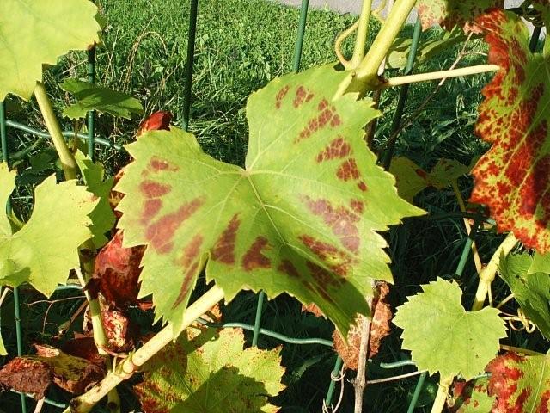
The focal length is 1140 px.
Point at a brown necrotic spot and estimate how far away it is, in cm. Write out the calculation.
Position in the image: (170, 226)
Edge pixels: (151, 245), (202, 198)
Apparent size = sqrt((202 - 151)^2 + (245 - 198)^2) = 69 px
Actual size: about 3.3 cm
Distance = focal length * actual size / apparent size = 1140 * 3.3 / 69 = 54.5 cm
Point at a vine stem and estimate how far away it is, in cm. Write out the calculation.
Position in the image: (437, 75)
Edge pixels: (377, 86), (499, 66)
Apparent size = sqrt((499 - 377)^2 + (86 - 66)^2) = 124 px
Actual size: about 6.1 cm
Distance = focal length * actual size / apparent size = 1140 * 6.1 / 124 = 56.1 cm
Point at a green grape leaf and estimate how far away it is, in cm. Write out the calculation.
Position in the image: (267, 206)
Edge pixels: (125, 234), (391, 180)
Apparent size = sqrt((391 - 125)^2 + (234 - 180)^2) = 271 px
Actual size: about 12.9 cm
Distance = focal length * actual size / apparent size = 1140 * 12.9 / 271 = 54.3 cm
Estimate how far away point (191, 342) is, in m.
0.722
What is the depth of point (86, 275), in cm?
67.6
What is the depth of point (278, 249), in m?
0.527
